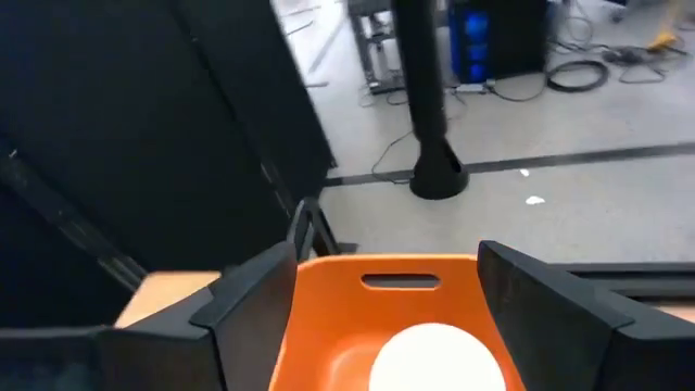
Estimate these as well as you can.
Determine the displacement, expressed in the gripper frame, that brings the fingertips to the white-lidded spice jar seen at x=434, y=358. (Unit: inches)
0.8 inches right, 1.5 inches down, 0.1 inches back.
